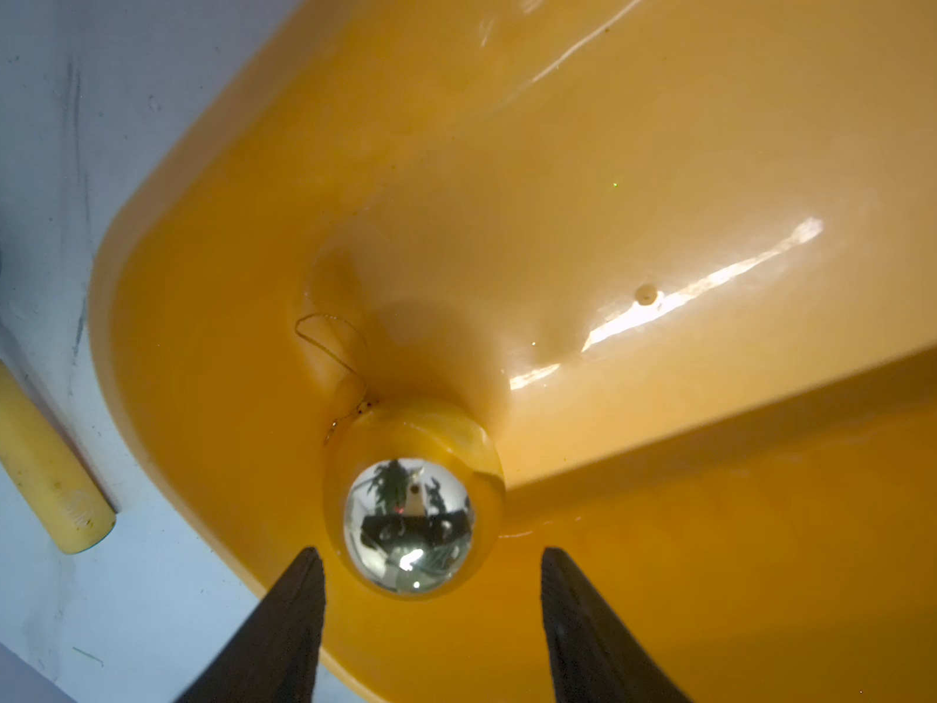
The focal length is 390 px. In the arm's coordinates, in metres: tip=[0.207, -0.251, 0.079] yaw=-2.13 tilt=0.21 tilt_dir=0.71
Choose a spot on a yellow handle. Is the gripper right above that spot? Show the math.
Yellow handle: at (54, 481)
Spot straight below the gripper: (450, 515)
Offset right in the image ≈ -0.202 m
Offset up in the image ≈ -0.050 m, after correcting for the viewing angle (in raw pixels, the point is above the landing spot)
Image right, in the arm's axes = (cos(yaw), sin(yaw)) = (cos(-2.13), sin(-2.13)) = (-0.531, -0.848)
Image up, in the arm's axes = (-sin(yaw), cos(yaw)) = (0.848, -0.531)
Move = offset right · image right + offset up · image up = -0.202 · (-0.531, -0.848) + (-0.050) · (0.848, -0.531) = (0.065, 0.198) m
Target = tip + move = (0.207, -0.251) + (0.065, 0.198) = (0.272, -0.053) m
Length of the move = √(0.065² + 0.198²) = 0.208 m
Lined up (within 0.02 m)? 0.208 ≥ 0.02, so no
